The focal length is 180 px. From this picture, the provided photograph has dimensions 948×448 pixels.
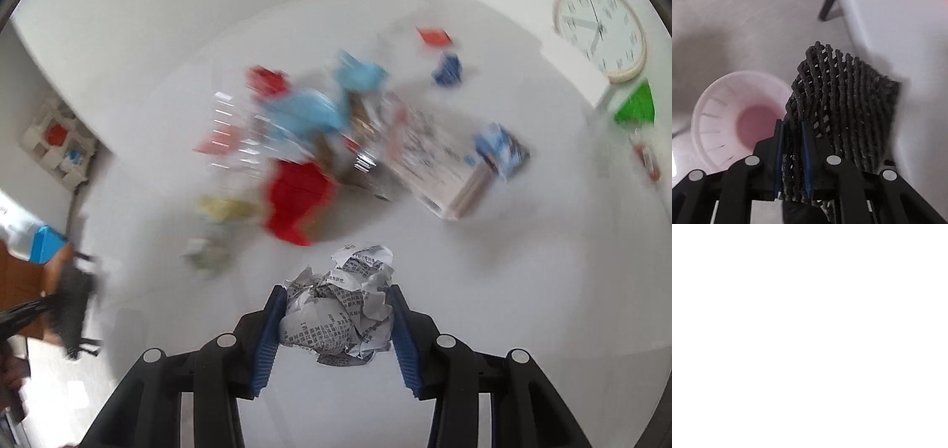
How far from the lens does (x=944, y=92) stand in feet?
0.624

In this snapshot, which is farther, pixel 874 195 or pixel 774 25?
pixel 774 25

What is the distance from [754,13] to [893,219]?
112.7 centimetres

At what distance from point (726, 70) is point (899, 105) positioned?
2.961 ft

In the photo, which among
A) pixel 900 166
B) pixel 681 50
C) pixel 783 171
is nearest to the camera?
pixel 783 171

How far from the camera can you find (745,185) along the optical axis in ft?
0.209

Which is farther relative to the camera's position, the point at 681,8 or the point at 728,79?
the point at 681,8

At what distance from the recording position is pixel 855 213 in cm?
5.4

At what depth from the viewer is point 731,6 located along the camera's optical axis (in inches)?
35.42

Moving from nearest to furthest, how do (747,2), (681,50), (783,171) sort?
(783,171), (681,50), (747,2)

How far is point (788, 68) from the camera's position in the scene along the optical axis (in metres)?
0.923

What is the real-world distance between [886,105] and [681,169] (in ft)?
3.442

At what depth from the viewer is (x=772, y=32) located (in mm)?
927

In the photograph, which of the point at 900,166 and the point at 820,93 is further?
the point at 900,166

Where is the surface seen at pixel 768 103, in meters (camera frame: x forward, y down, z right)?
(0.534, -0.025, -0.125)

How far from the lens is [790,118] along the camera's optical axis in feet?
0.388

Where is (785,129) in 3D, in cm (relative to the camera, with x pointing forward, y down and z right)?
(11.5, 1.1, -1.6)

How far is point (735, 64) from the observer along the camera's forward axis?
2.880 ft

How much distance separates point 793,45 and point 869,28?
821 millimetres

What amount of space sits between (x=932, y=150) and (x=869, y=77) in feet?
0.438

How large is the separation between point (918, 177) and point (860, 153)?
0.109 meters

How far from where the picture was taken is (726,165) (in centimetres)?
39.3

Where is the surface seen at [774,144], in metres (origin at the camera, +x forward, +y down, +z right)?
(0.093, 0.017, -0.019)
